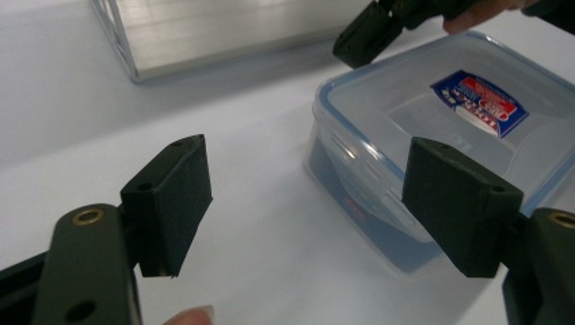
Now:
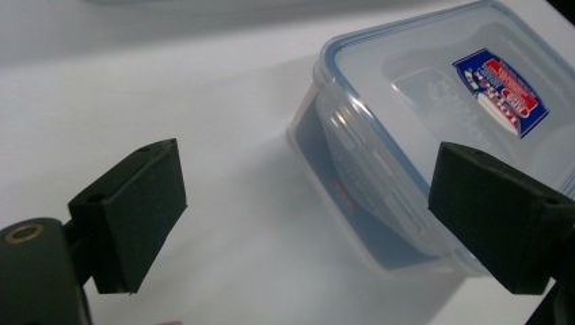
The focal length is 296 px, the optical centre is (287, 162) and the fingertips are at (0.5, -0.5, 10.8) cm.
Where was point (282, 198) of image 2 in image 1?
[304, 218]
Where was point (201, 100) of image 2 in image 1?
[228, 146]
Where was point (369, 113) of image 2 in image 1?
[359, 133]
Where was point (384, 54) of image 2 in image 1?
[369, 88]
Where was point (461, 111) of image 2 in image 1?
[441, 122]
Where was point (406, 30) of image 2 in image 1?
[387, 66]
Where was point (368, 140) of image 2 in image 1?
[360, 154]
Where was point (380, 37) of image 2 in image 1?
[365, 75]
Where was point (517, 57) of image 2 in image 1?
[494, 72]
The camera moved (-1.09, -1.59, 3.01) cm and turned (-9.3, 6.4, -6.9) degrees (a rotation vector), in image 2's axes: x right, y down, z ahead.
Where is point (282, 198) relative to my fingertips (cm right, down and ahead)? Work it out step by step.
In image 1: (304, 218)
Lens distortion: small
With the camera's turn undone = (304, 218) rotated by (9.3, -6.4, 6.9) degrees = (267, 169)
Disparity in y = 169 - 198 = -29 px
Pixels from centre = 169 - 162 = 7 px
Depth = (focal length * move down - pixels from centre * move ahead) / disparity = (296 * (-1.59) - 7 * 3.01) / (-29) = (-470.64 - 21.07) / (-29) = -491.71 / (-29) = 17.0 cm
Right of the camera = (x - centre x) * depth / focal length = (282 - 287) * 17.0 / 296 = -0.3 cm
Down from the camera = (y - centre y) * depth / focal length = (198 - 162) * 17.0 / 296 = 2.1 cm
From the fingertips = (right, down, depth) - fingertips = (-0.3, 2.1, 17.0) - (0.5, -0.5, 10.8) = (-0.8, 2.6, 6.2) cm
Between the fingers? no
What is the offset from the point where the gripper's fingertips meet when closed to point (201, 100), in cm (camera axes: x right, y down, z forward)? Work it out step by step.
In image 1: (228, 146)
Lens distortion: small
With the camera's turn undone = (228, 146) rotated by (9.3, -6.4, 6.9) degrees = (196, 86)
Disparity in y = 86 - 100 = -14 px
Pixels from centre = 86 - 162 = -76 px
Depth = (focal length * move down - pixels from centre * move ahead) / disparity = (296 * (-1.59) - (-76) * 3.01) / (-14) = (-470.64 - (-228.76)) / (-14) = -241.88 / (-14) = 17.3 cm
Right of the camera = (x - centre x) * depth / focal length = (201 - 287) * 17.3 / 296 = -5.0 cm
Down from the camera = (y - centre y) * depth / focal length = (100 - 162) * 17.3 / 296 = -3.6 cm
From the fingertips = (right, down, depth) - fingertips = (-5.0, -3.6, 17.3) - (0.5, -0.5, 10.8) = (-5.5, -3.1, 6.5) cm
Between the fingers? no
